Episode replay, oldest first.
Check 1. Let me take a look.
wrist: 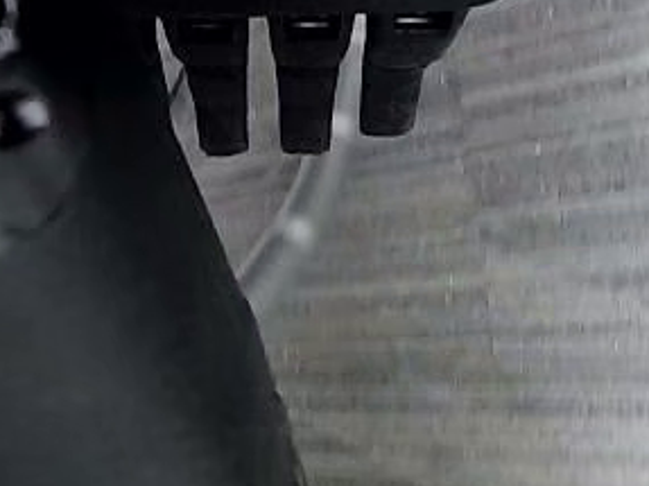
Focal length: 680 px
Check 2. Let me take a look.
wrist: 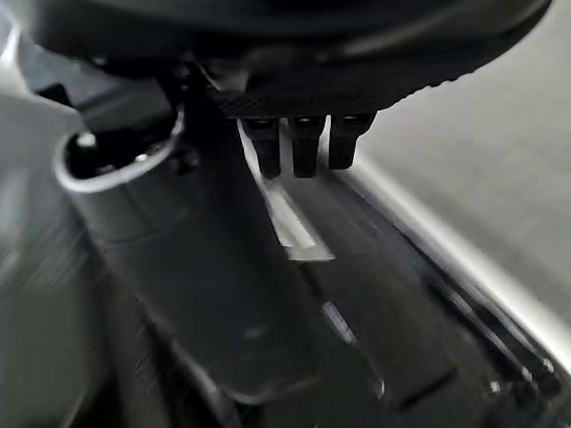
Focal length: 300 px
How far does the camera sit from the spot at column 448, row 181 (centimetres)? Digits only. 63.2
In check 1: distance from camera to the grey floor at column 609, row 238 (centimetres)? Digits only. 59.0
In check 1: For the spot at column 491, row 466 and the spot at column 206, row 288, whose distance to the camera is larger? spot at column 491, row 466
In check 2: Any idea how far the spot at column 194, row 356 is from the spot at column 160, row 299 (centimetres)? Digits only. 2.1
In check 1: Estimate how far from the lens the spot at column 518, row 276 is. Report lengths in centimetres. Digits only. 62.2
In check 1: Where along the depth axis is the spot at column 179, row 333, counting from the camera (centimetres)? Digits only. 6.3
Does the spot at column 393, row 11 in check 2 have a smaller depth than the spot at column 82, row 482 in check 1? yes
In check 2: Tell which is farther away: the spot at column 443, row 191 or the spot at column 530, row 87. spot at column 443, row 191
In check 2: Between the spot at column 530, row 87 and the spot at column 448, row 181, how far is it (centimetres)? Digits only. 20.8
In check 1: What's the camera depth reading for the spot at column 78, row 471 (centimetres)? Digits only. 6.2
